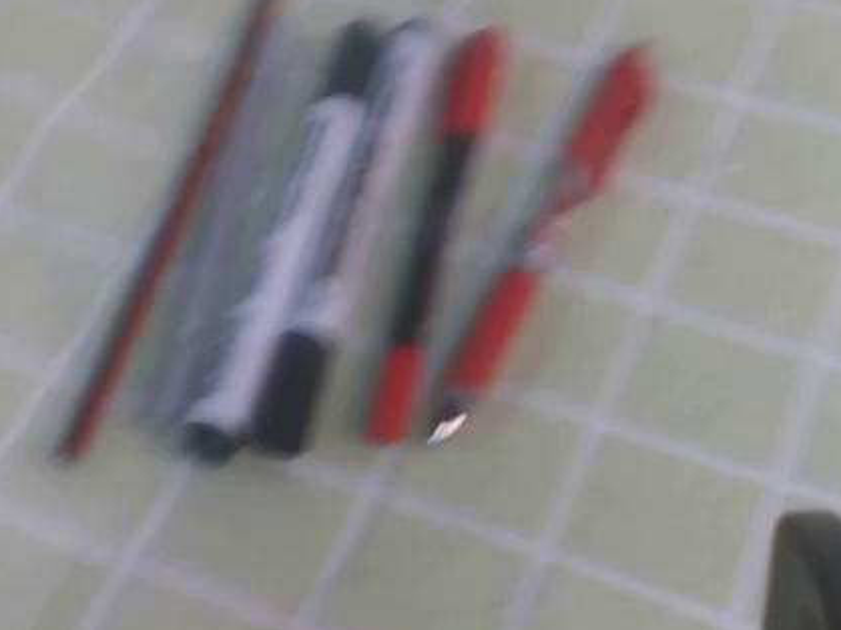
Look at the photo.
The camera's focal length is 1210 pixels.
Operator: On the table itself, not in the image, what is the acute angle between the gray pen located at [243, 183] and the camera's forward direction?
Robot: around 12°
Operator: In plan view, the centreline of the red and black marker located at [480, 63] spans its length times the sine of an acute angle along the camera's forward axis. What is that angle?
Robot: around 78°
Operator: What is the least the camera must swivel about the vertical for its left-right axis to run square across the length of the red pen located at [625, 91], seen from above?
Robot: around 31°
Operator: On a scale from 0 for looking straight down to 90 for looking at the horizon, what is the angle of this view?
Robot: around 34°
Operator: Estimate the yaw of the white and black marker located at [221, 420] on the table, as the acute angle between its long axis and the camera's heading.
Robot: around 18°
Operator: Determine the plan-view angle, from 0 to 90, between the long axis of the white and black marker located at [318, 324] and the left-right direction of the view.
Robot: around 76°
